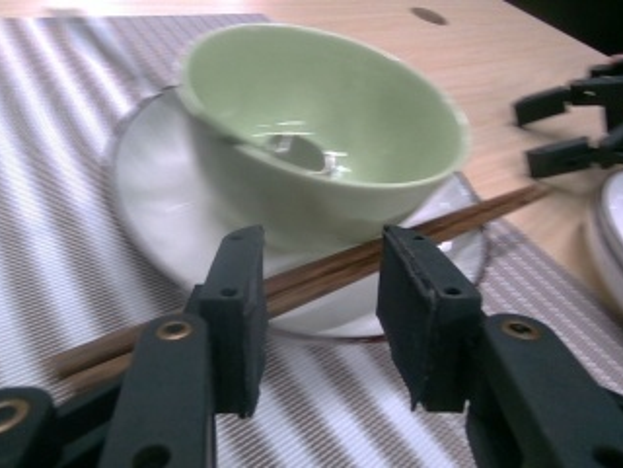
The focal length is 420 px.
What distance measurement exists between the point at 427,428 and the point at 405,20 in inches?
18.55

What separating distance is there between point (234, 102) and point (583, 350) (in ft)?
0.698

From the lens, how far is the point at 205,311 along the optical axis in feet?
0.239

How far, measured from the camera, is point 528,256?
26.1 cm

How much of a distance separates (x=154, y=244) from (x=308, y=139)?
0.362 feet

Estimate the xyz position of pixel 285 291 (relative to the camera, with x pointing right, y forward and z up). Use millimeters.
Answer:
(-9, 142, -19)

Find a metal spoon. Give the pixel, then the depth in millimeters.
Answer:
(304, 155), 229 millimeters

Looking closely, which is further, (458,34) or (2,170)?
(458,34)

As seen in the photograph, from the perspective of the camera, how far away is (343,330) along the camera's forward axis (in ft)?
0.507

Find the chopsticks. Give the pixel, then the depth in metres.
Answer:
(337, 266), 0.158 metres

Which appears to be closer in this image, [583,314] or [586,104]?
[583,314]

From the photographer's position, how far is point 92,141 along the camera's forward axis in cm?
22.2

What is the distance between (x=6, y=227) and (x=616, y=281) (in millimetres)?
294

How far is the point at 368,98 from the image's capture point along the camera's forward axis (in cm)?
22.6

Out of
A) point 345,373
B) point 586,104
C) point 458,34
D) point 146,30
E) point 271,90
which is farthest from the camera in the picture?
point 458,34

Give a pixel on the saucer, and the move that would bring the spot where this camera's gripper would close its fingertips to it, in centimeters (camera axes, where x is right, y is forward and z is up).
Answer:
(152, 186), offset (-7.7, 8.1, 3.0)

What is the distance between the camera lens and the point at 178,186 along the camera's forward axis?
20.5cm

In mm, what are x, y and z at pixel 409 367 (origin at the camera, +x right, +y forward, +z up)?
(20, 87, -27)

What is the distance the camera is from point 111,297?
16.5 centimetres

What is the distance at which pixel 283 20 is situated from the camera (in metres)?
0.407
